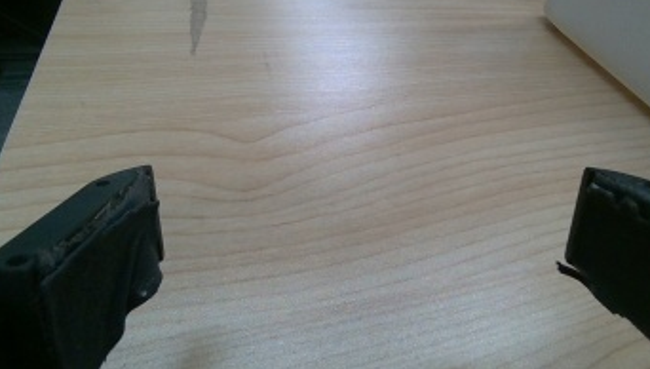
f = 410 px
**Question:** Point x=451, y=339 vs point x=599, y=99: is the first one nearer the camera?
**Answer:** Yes.

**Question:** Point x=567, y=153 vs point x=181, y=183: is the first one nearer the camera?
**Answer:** No.

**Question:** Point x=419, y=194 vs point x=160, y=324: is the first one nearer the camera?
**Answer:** No.

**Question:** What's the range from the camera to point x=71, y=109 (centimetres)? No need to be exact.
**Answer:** Approx. 16 centimeters.

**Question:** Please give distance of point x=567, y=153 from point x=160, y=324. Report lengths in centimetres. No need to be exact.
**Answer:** Approx. 16 centimeters.

